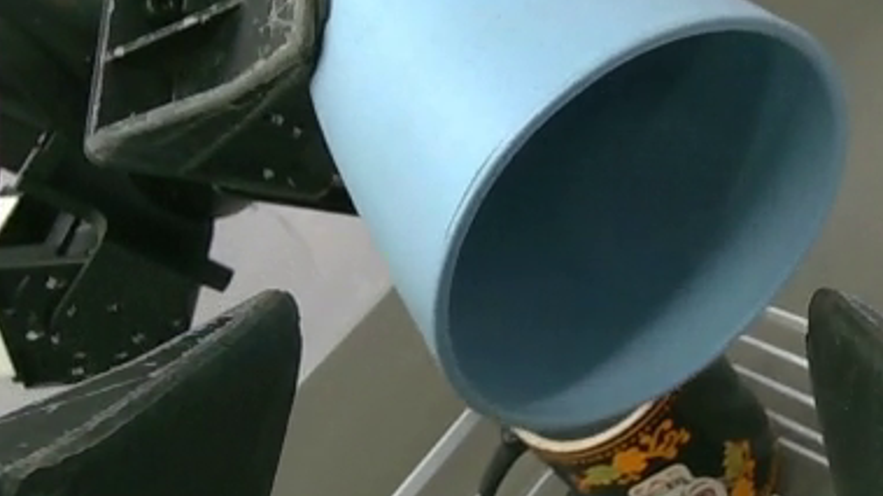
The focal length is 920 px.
Query: How far forward until the jaws are level with the mug at x=676, y=473?
Result: 8.8 centimetres
Query: Sideways, where's the mug at x=676, y=473 compared to the fingertips?
Result: 5.1 centimetres right
